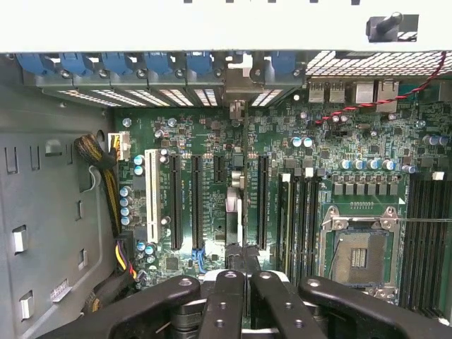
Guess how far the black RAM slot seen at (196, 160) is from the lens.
10.0 inches
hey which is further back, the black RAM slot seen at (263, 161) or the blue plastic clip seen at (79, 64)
the black RAM slot
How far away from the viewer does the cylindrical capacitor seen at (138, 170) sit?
9.9 inches
